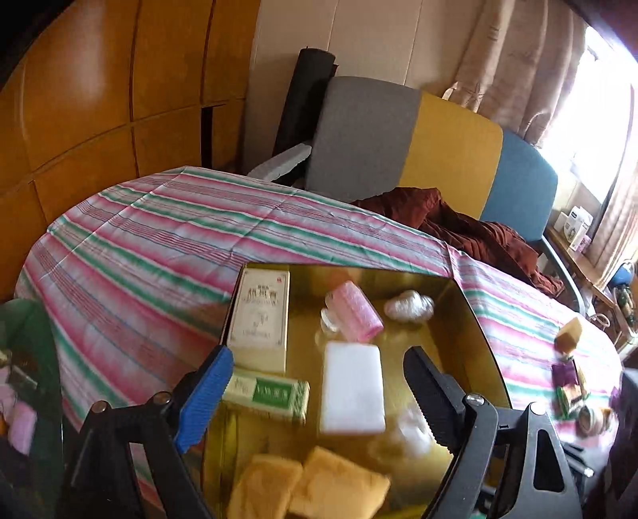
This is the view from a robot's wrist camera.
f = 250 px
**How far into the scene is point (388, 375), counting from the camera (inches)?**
about 9.4 inches

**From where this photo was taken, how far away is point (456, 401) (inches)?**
about 2.7 inches

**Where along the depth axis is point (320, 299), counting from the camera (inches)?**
about 11.9 inches

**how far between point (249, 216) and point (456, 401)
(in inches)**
about 16.7 inches

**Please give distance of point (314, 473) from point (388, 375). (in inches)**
about 5.3 inches

